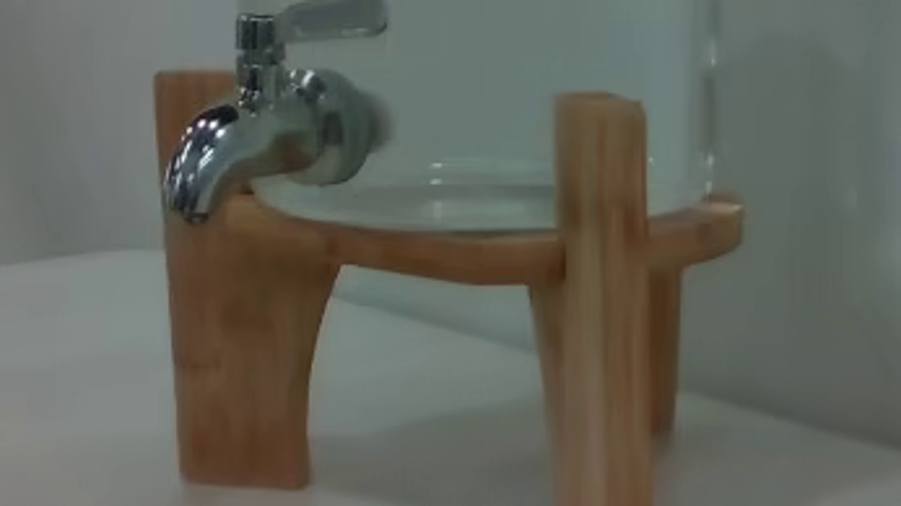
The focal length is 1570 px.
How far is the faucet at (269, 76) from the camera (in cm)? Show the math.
Actual size ≈ 4.6 cm
Edges: (257, 13), (290, 176)
Size in pixels = sqrt((290 - 257)^2 + (176 - 13)^2) = 166 px
Depth = focal length * actual size / size in pixels = 1570 * 4.6 / 166 = 43.5 cm
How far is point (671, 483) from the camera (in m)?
0.554
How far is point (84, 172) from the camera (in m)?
1.019
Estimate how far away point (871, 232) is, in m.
0.586
